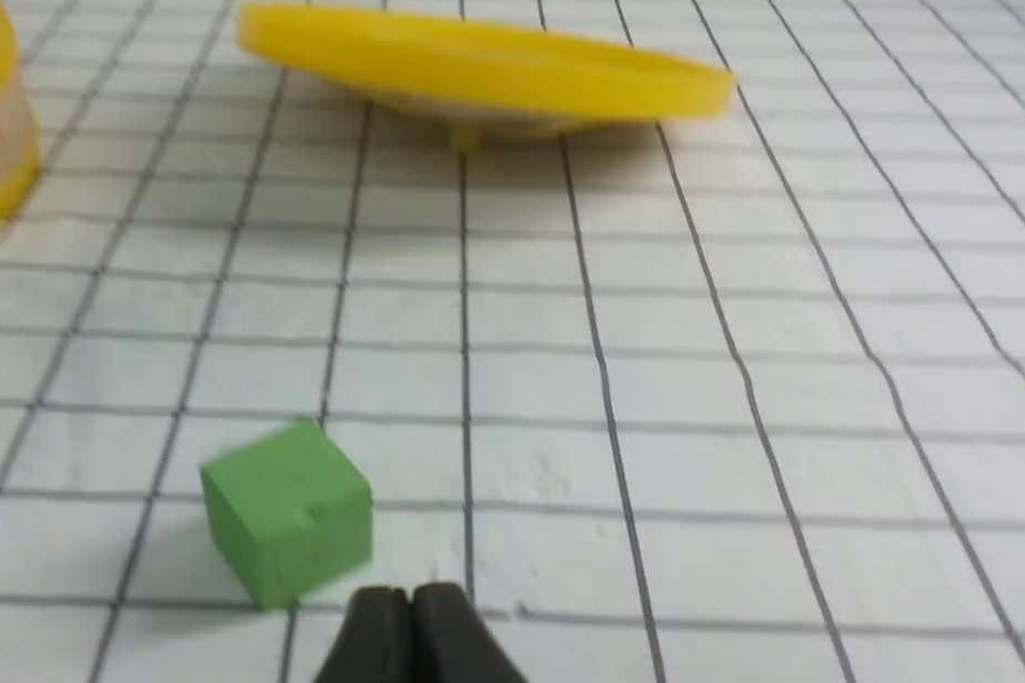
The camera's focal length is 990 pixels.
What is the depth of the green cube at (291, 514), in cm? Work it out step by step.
Physical span ≈ 4.5 cm
Opposite edges: (250, 442), (331, 583)
Apparent span = sqrt((331 - 250)^2 + (583 - 442)^2) = 163 px
Depth = focal length * physical span / apparent span = 990 * 4.5 / 163 = 27.3 cm
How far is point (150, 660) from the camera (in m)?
0.261
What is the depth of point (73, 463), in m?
0.316
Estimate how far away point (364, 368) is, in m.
0.351
